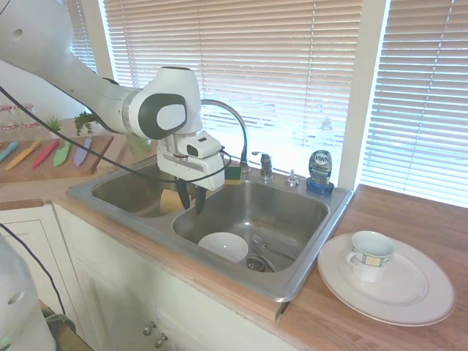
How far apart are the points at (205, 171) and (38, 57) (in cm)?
35.0
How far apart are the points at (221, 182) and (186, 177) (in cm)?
9.4
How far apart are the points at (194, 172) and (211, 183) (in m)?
0.06
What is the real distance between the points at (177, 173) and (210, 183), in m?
0.12
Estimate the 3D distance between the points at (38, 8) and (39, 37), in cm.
3.1
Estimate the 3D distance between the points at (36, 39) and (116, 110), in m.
0.21
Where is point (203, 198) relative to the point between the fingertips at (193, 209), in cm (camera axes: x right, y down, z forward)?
3.1, -3.2, -4.2
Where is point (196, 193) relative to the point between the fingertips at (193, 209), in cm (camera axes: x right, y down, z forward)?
1.5, -4.5, -5.5
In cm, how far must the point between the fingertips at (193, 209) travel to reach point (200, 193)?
8.0
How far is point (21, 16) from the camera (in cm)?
31.9
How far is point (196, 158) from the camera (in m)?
0.61
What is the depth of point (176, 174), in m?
0.70
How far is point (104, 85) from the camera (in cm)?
55.1
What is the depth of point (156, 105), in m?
0.51
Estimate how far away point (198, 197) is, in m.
0.69
